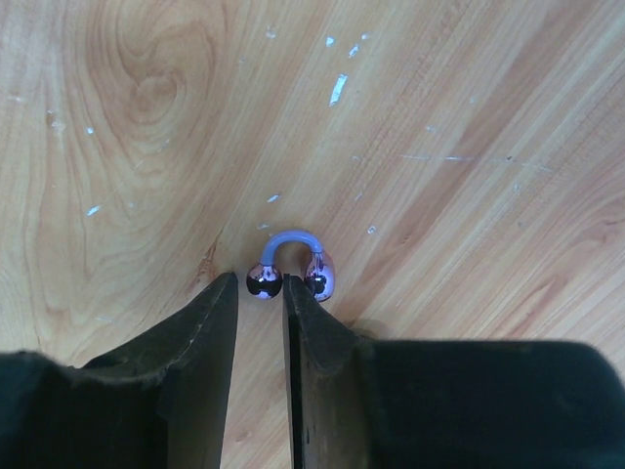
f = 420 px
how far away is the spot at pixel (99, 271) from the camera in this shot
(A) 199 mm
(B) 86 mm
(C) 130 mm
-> C
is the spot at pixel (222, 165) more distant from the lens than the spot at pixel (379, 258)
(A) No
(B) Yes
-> A
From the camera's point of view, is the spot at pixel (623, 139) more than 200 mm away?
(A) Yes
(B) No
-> B
